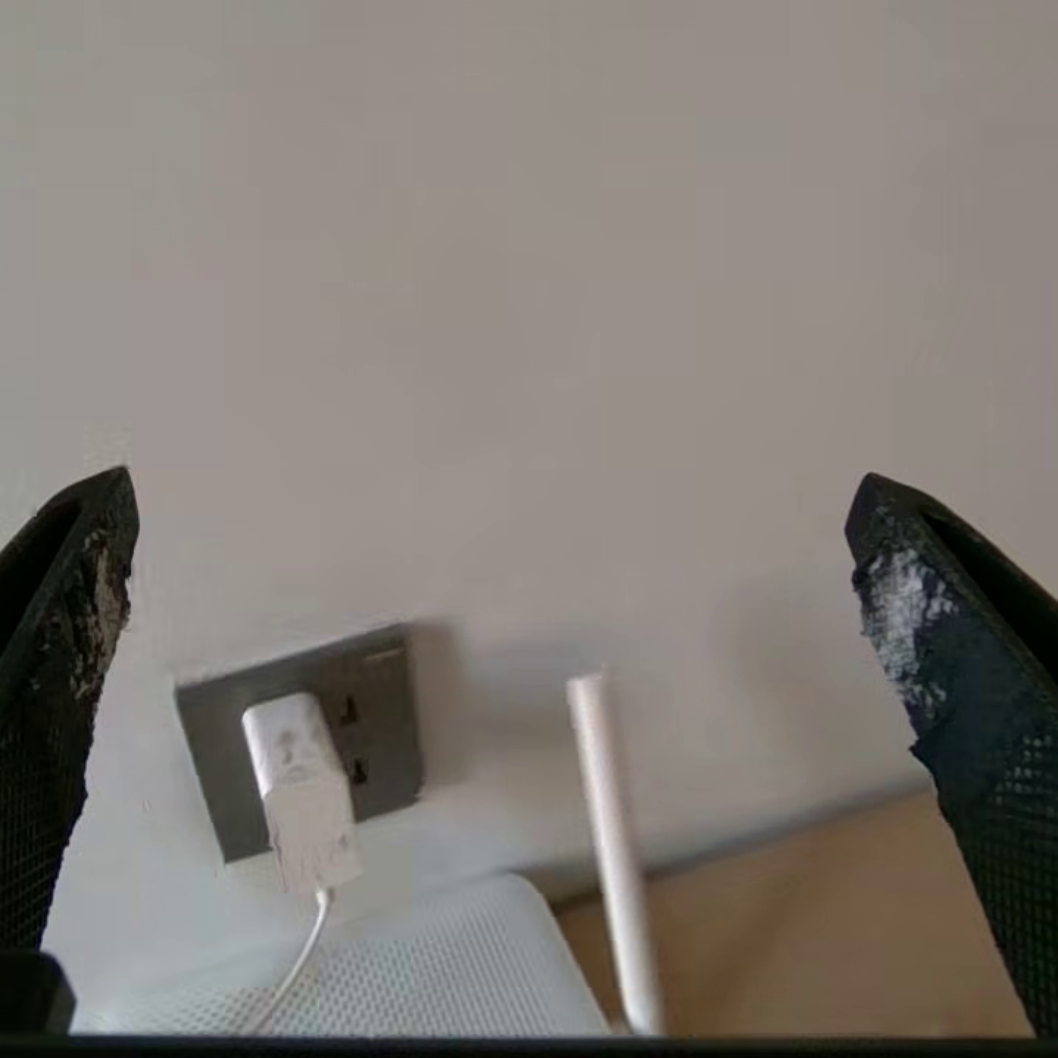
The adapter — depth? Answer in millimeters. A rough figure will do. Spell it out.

Three hundred thirty-one millimetres.

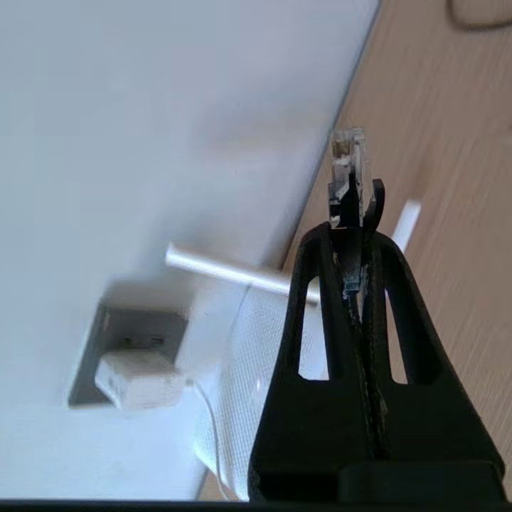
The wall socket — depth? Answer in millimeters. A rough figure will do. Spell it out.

Three hundred eighty-four millimetres.

